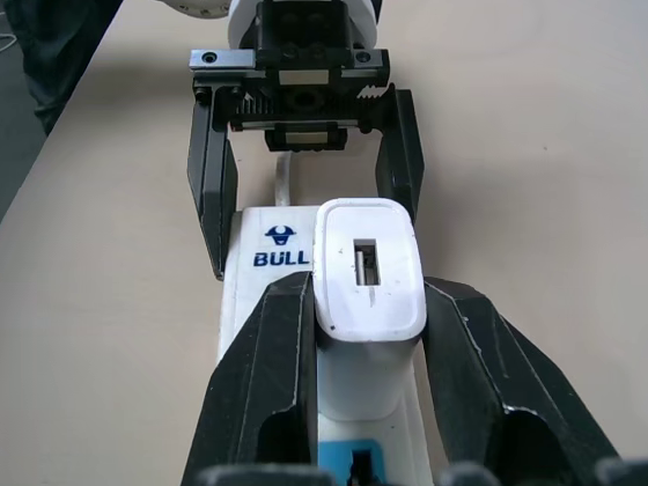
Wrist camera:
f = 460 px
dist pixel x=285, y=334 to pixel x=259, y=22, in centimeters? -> 13.6 cm
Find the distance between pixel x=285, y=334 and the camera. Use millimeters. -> 72 mm
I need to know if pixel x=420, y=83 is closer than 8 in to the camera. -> Nope
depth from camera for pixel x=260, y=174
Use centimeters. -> 22.0 cm
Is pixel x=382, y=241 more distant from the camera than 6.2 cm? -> Yep
